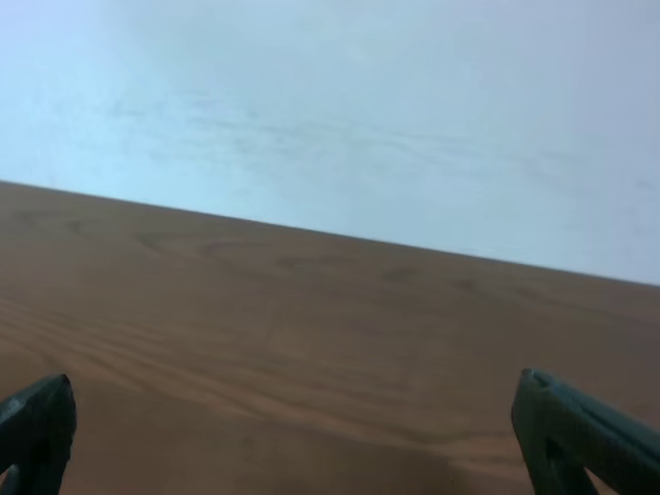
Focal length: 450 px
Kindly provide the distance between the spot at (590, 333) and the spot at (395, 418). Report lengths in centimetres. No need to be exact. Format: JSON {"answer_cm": 26}
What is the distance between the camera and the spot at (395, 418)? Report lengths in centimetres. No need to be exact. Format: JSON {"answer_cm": 36}
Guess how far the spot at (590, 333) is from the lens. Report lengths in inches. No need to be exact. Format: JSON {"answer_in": 19}
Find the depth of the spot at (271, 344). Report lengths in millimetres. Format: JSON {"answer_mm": 421}
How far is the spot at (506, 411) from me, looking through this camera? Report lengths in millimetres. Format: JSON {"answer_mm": 382}
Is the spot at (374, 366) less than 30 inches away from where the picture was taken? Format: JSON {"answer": true}
